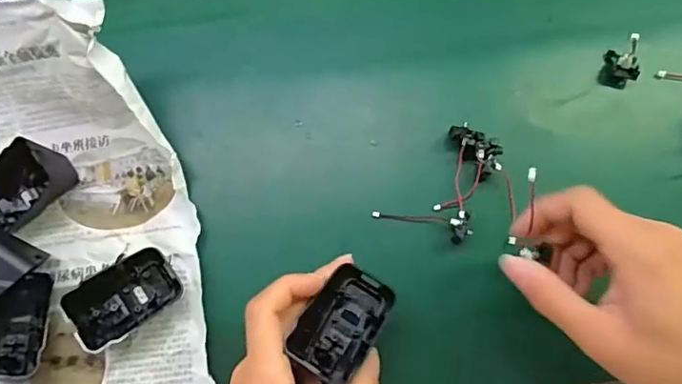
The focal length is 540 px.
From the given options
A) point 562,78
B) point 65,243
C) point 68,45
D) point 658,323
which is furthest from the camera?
point 562,78

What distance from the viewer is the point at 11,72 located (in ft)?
1.185

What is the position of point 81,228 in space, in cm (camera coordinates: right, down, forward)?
(-18.8, 2.6, 37.9)

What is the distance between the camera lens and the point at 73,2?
12.81 inches

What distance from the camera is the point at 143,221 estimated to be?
38.0cm

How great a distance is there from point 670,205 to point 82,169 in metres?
0.436

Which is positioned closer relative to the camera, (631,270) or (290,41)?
(631,270)

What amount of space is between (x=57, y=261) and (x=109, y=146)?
0.293 ft

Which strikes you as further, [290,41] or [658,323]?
[290,41]

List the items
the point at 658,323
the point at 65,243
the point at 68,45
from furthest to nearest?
the point at 65,243 > the point at 68,45 > the point at 658,323

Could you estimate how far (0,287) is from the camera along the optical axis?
33.0 centimetres

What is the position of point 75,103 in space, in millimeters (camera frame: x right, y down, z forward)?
(-191, -64, 372)

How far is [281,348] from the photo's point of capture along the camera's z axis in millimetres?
297

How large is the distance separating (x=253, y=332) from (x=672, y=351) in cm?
21.0

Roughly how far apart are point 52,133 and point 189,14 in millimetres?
144

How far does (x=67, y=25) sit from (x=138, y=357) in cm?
22.1

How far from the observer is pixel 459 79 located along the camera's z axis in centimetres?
42.4

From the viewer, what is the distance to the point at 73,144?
1.272 ft

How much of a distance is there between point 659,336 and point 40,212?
1.257 ft

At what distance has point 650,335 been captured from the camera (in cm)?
27.4

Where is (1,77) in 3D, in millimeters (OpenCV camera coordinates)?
(-244, -82, 368)

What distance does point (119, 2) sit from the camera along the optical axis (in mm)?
428
